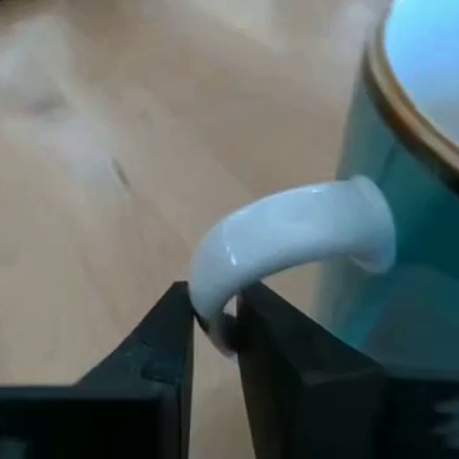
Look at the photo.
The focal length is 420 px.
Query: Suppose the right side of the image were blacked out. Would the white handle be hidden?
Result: Yes.
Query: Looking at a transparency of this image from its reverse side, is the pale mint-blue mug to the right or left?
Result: Left.
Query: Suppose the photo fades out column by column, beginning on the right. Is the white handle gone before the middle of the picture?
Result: Yes.
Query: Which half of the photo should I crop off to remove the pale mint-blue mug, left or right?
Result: Right.
